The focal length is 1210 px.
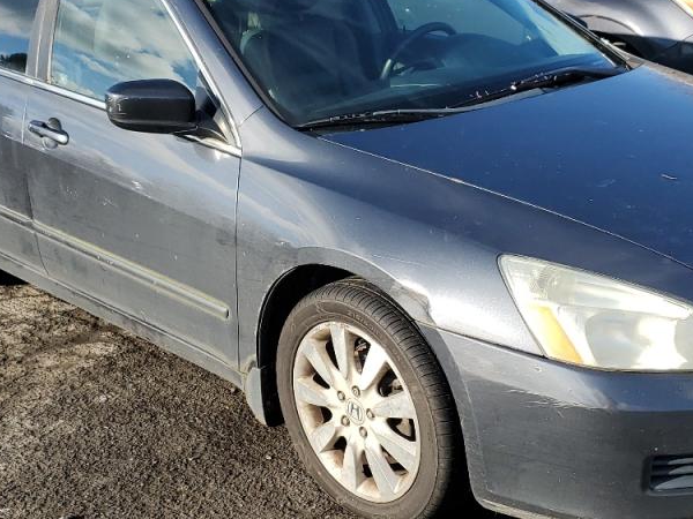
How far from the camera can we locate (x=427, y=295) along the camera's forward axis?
3.11m

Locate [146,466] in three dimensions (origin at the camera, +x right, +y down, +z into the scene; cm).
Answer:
(-64, 66, 389)

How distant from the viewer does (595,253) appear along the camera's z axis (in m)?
3.02

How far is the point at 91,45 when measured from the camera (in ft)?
14.3

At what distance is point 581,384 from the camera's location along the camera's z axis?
2.88m

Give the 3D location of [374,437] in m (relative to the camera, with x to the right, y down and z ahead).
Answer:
(0.08, 0.49, 3.36)

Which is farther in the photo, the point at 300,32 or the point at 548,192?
the point at 300,32

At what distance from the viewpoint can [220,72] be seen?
3.83 metres

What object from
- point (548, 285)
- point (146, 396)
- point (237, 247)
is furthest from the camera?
point (146, 396)

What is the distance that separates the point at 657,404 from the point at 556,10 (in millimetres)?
2349

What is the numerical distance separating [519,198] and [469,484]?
77cm

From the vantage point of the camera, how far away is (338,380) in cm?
341

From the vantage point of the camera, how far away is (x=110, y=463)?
3.93 m

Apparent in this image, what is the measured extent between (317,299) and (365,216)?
0.28 meters

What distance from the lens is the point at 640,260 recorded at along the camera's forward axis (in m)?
3.00

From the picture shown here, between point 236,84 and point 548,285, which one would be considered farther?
point 236,84

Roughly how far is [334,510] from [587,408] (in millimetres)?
1018

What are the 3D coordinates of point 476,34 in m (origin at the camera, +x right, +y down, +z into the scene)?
(0.47, -0.81, 4.36)

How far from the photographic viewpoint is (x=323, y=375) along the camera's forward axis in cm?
345

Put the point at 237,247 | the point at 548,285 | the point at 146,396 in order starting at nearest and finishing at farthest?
the point at 548,285 < the point at 237,247 < the point at 146,396

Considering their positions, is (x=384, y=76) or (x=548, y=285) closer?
(x=548, y=285)

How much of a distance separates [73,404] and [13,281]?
59.1 inches

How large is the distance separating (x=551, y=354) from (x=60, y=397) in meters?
2.18
